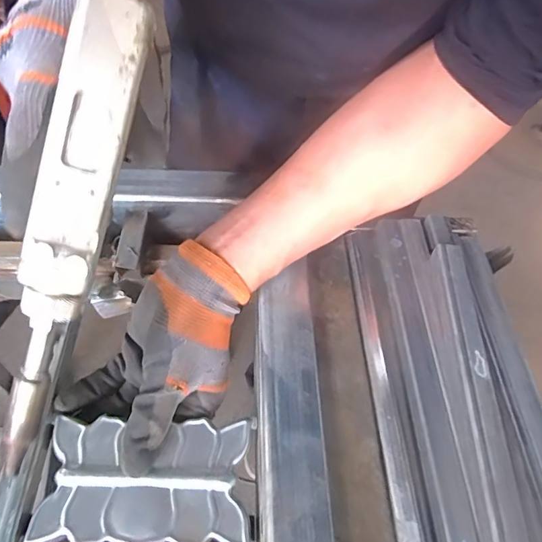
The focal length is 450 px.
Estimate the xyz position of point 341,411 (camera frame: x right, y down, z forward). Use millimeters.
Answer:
(48, 97, 315)

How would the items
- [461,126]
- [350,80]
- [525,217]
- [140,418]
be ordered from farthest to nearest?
[525,217] → [350,80] → [461,126] → [140,418]

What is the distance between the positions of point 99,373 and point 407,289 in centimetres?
25.9

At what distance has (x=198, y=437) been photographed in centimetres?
30.3

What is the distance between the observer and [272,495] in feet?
0.87

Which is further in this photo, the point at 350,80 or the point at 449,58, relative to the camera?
the point at 350,80

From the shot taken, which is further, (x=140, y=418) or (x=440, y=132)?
(x=440, y=132)

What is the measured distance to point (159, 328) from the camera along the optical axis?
0.30m

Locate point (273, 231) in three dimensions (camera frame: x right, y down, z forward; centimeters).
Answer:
(0.1, -2.7, 31.7)

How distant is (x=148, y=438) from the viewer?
0.28 metres

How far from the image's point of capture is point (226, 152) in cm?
56.4

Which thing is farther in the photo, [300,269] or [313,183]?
[300,269]

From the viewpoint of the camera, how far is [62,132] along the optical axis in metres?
0.19

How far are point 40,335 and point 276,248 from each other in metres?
0.16

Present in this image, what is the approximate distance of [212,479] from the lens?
287 mm

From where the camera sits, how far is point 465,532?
0.930 ft

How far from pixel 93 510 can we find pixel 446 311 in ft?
0.94

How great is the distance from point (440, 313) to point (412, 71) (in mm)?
181

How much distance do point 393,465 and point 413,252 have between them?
0.616ft

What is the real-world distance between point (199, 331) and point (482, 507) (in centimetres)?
20.3

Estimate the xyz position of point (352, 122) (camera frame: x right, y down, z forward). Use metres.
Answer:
(0.057, -0.105, 0.326)

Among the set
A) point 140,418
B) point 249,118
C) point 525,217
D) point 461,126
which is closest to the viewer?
point 140,418

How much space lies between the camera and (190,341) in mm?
295
